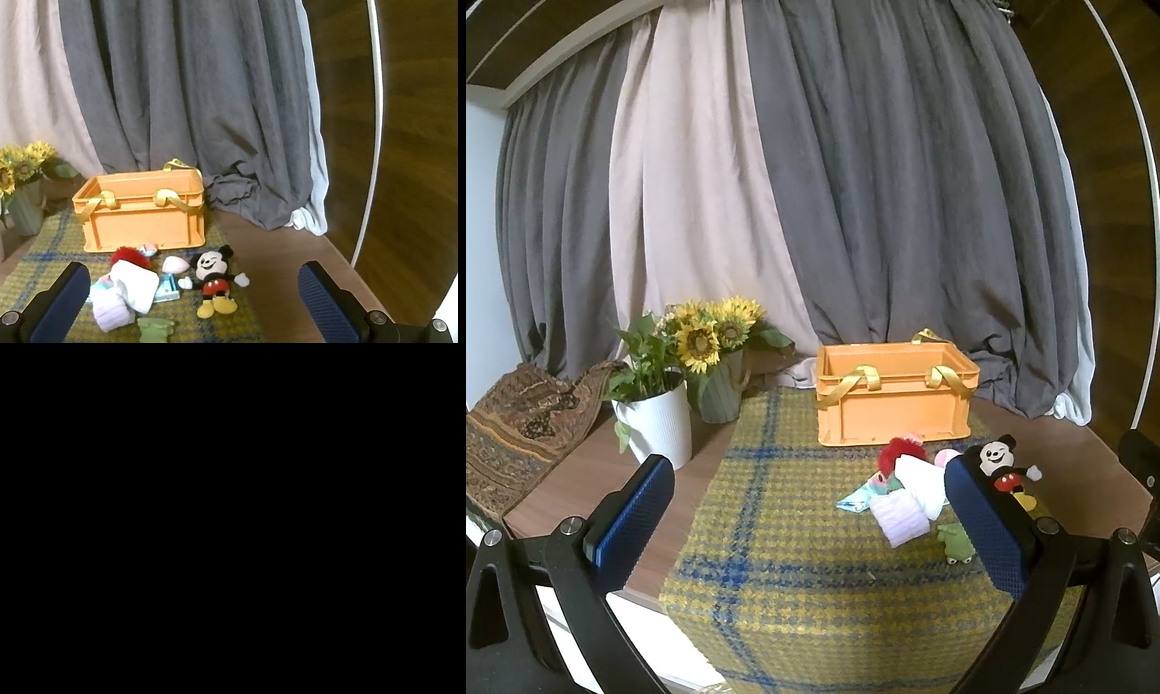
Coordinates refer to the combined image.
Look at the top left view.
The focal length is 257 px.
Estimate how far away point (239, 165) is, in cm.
76.2
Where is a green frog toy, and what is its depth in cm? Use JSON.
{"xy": [154, 333], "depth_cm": 32.3}
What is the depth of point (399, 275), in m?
0.310
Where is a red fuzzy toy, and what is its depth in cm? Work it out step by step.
Location: (129, 257)
Opposite edges: (111, 255), (149, 259)
Size in pixels = √((149 - 111)² + (259 - 255)²) = 38 px
Physical size ≈ 7.1 cm
Distance = focal length × physical size / size in pixels = 257 × 7.1 / 38 = 48.0 cm
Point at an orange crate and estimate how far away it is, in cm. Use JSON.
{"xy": [144, 220], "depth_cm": 55.5}
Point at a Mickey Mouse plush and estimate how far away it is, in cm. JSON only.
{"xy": [214, 278], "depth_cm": 42.6}
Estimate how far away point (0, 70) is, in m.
0.596
